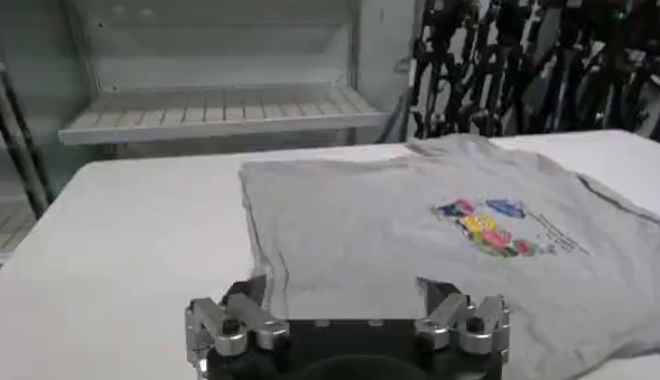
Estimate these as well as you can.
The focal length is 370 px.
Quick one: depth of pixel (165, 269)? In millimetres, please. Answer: 411mm.
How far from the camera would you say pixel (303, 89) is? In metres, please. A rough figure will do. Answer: 1.36m.
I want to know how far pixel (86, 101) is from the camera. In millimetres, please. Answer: 1161mm.
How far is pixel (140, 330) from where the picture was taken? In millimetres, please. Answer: 337mm.
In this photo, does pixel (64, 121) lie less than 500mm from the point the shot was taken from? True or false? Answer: False.
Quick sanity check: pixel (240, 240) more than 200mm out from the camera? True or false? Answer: True.
